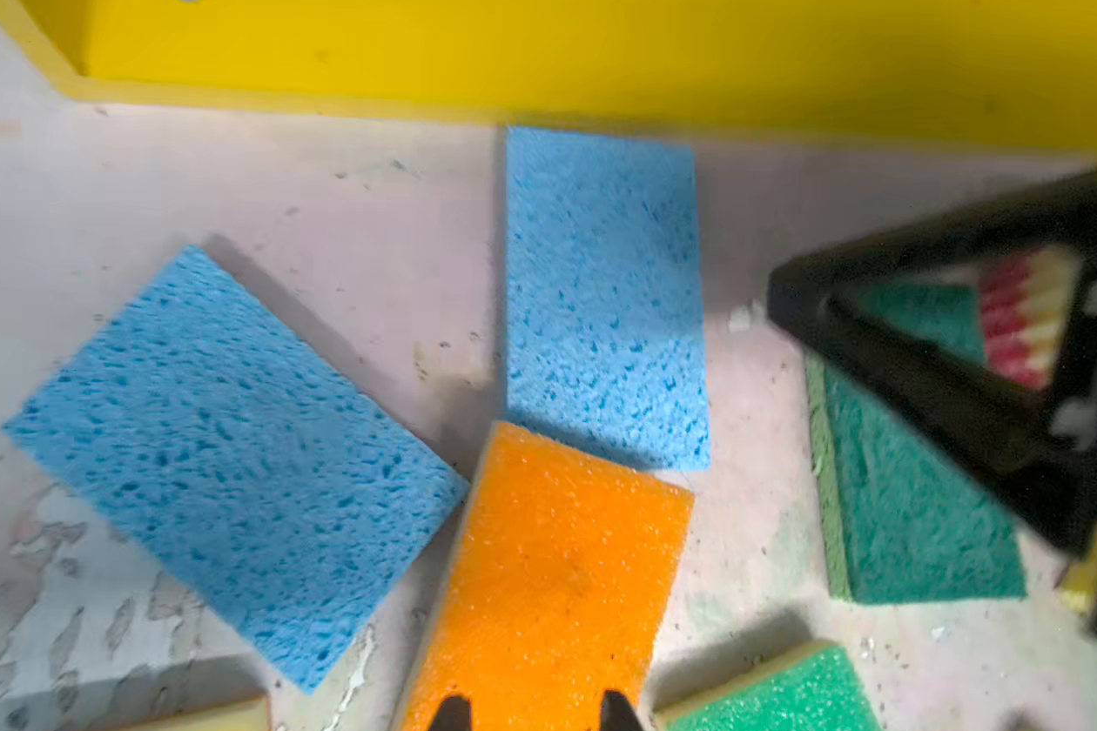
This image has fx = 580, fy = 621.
* **farther from lens, the dark green scouring sponge @ (919, 537) or the blue sponge @ (194, 425):** the dark green scouring sponge
* **the blue sponge @ (194, 425) actual length:** 0.119 meters
* **point-to-point distance the dark green scouring sponge @ (919, 537)–the blue sponge @ (194, 425):** 0.256 meters
